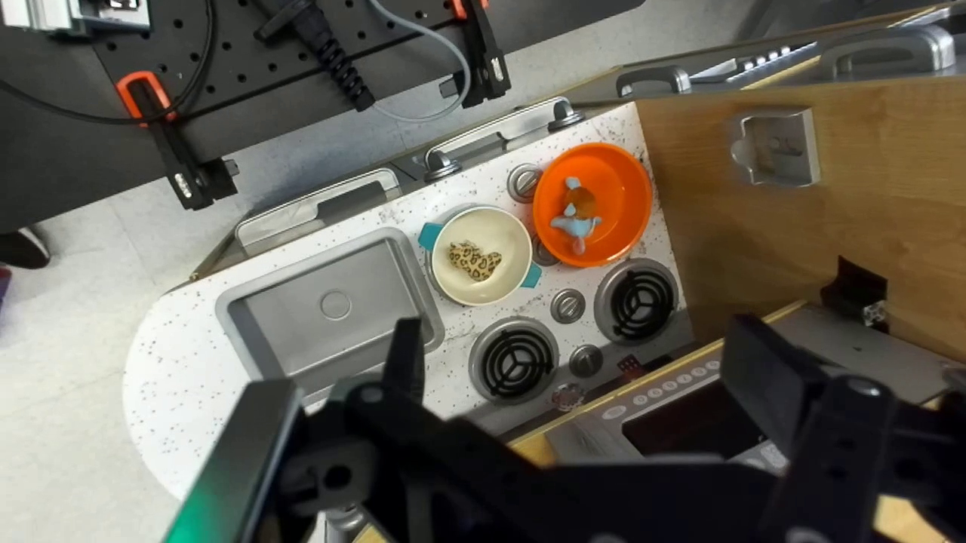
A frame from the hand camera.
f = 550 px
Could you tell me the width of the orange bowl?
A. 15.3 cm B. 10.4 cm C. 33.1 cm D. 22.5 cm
A. 15.3 cm
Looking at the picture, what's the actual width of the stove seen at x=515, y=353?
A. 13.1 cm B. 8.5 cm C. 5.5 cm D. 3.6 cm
A. 13.1 cm
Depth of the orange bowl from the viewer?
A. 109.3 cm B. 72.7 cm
B. 72.7 cm
